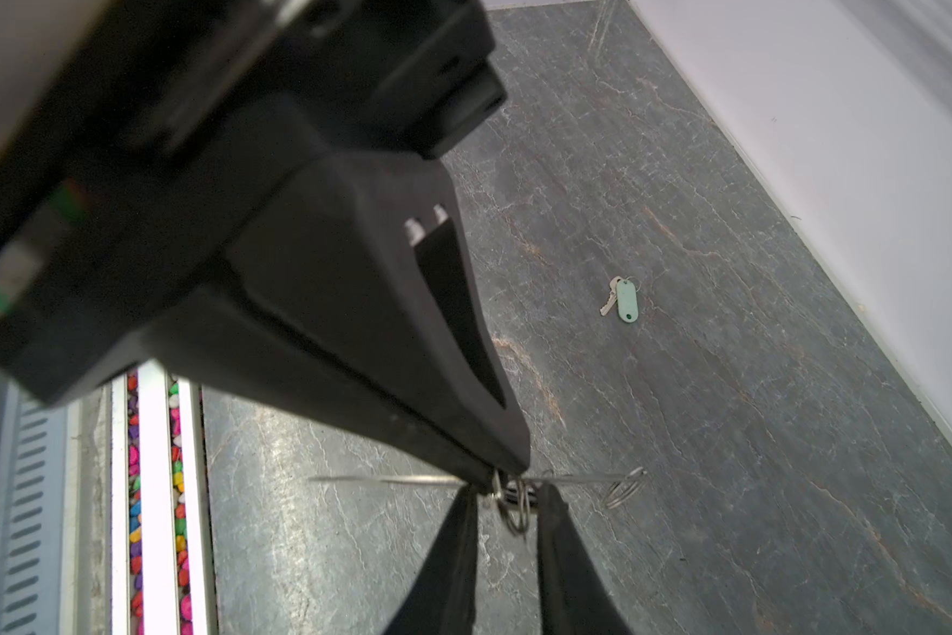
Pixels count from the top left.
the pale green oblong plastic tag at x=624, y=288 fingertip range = 356 millimetres
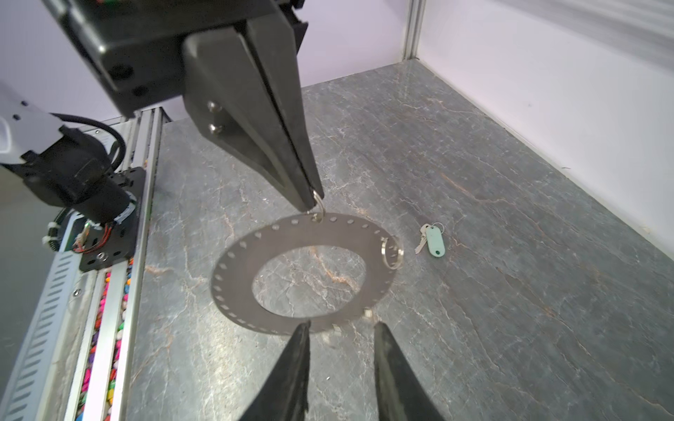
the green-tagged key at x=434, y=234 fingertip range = 300 millimetres
